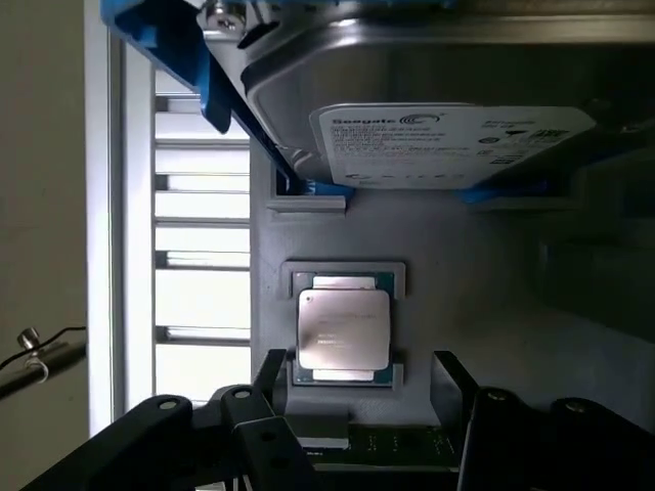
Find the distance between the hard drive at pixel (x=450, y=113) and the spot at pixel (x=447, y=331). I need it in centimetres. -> It comes to 14 cm.
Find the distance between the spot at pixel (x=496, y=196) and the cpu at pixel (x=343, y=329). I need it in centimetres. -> It comes to 9 cm.
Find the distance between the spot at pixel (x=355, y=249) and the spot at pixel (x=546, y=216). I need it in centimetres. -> It comes to 9 cm.
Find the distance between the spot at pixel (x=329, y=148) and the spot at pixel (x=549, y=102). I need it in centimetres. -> It comes to 5 cm.
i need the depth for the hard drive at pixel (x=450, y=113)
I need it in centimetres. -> About 8 cm.
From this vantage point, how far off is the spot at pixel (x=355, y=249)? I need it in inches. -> Around 8 in.
